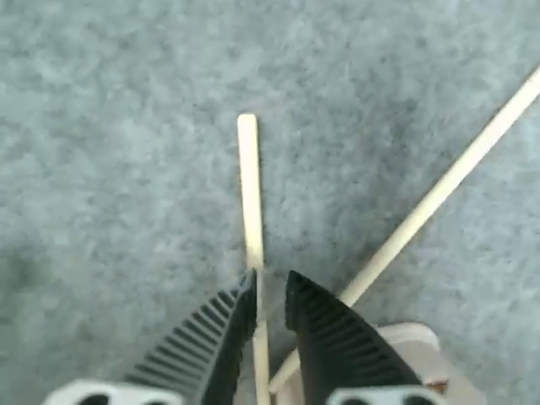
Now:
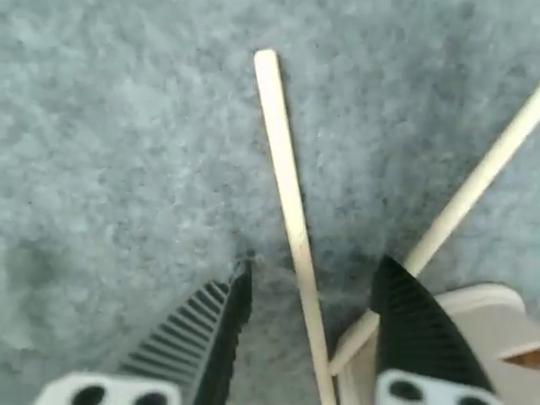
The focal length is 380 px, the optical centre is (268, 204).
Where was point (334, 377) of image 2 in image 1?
[273, 395]
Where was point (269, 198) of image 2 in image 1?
[237, 233]
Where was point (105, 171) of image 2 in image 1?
[96, 194]
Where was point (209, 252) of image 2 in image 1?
[177, 275]
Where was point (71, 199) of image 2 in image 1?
[59, 216]
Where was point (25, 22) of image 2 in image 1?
[46, 60]
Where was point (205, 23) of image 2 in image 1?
[204, 84]
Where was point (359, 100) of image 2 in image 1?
[321, 162]
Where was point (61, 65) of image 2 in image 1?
[72, 101]
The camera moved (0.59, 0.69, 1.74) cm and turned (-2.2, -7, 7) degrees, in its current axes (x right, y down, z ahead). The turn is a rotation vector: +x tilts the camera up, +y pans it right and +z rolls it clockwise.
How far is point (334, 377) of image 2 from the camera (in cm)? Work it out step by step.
Same point in image 1: (273, 395)
Lens distortion: small
Corrected for the turn = (273, 395) rotated by (2.2, 7, -7) degrees = (341, 375)
Disparity in x = 341 - 334 = 7 px, too small to triangulate
Depth ~ 14.2 cm
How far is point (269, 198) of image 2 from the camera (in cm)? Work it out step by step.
Same point in image 1: (237, 233)
Lens distortion: small
Corrected for the turn = (237, 233) rotated by (2.2, 7, -7) degrees = (286, 219)
Disparity in y = 219 - 198 = 21 px
Pixels from centre = 219 - 204 = 15 px
Depth = (focal length * move down - pixels from centre * move ahead) / disparity = (380 * 0.69 - 15 * 1.74) / 21 = (262.2 - 26.1) / 21 = 236.1 / 21 = 11.2 cm
